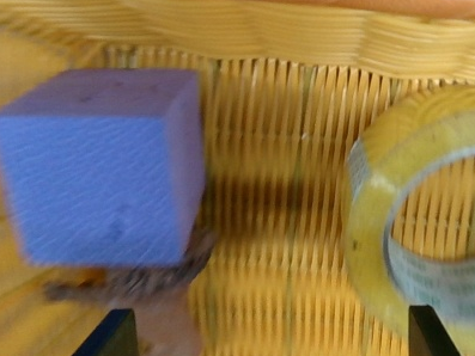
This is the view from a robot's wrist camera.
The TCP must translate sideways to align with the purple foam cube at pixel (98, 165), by 6.2 cm left.
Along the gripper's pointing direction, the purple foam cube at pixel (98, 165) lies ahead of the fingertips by 0.6 cm.
